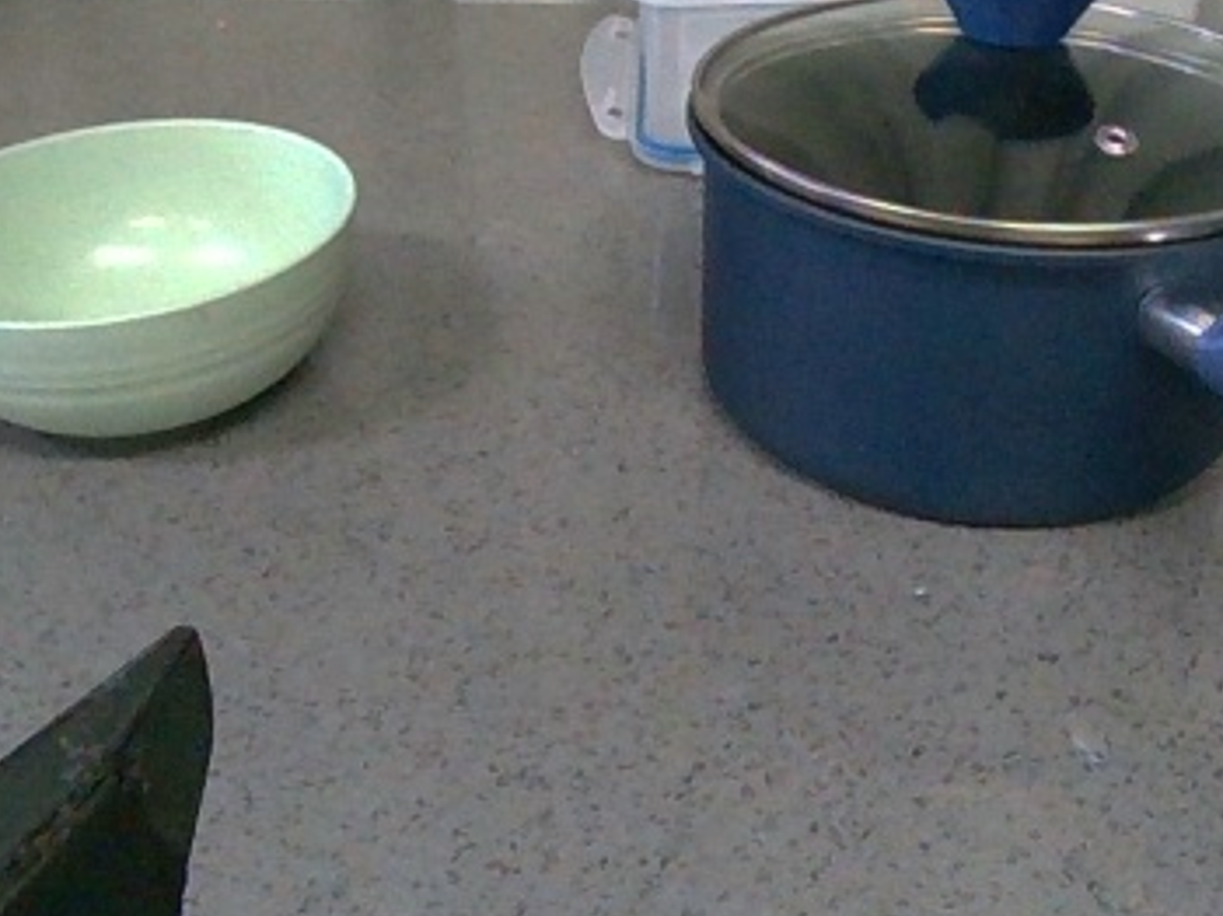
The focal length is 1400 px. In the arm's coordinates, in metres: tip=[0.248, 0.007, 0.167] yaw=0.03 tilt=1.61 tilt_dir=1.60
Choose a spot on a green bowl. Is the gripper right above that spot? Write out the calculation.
Green bowl: at (124, 277)
Going straight down, the gripper lands: below the picture
Gap right in the picture ≈ -0.180 m
Gap up in the picture ≈ 0.330 m
Picture right, in the arm's axes = (cos(yaw), sin(yaw)) = (cos(0.03), sin(0.03)) = (1.000, 0.030)
Picture up, in the arm's axes = (-sin(yaw), cos(yaw)) = (-0.030, 1.000)
Move = gap right × picture right + gap up × picture up = -0.180 × (1.000, 0.030) + 0.330 × (-0.030, 1.000) = (-0.190, 0.325) m
Target = tip + move = (0.248, 0.007) + (-0.190, 0.325) = (0.058, 0.332) m
Length of the move = √((-0.190)² + 0.325²) = 0.376 m
Lined up (within 0.02 m)? 0.376 ≥ 0.02, so no
